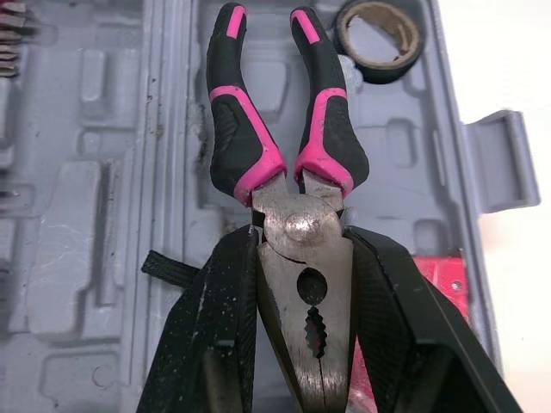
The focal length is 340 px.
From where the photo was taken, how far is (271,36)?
160 mm

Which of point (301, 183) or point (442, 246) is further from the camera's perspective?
point (442, 246)

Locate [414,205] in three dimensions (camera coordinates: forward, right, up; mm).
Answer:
(144, 59, 1)

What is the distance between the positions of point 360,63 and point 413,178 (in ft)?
0.19

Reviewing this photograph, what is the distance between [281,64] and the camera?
0.16 m

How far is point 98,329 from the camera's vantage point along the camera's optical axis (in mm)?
117

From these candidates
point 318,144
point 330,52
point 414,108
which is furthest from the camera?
point 414,108

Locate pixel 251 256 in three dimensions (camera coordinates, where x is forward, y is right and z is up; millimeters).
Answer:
(82, -6, -12)

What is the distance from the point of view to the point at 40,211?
0.423ft

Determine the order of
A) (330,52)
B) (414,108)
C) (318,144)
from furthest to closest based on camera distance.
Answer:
(414,108) > (330,52) > (318,144)

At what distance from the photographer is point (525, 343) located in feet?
0.48

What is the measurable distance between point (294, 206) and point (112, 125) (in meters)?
0.09

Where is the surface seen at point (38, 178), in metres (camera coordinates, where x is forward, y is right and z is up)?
(0.132, -0.095, 0.012)

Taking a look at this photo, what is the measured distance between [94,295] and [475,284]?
14.4 cm

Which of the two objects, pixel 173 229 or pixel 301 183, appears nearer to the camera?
pixel 301 183

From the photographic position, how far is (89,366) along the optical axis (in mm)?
118

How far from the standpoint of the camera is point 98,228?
0.12 metres

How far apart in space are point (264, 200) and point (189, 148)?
5.7 centimetres

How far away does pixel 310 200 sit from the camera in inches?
3.68

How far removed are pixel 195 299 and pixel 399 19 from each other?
0.17 meters

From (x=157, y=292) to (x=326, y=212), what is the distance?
68 millimetres

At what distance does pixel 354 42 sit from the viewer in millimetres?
159

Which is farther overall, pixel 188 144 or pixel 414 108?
pixel 414 108
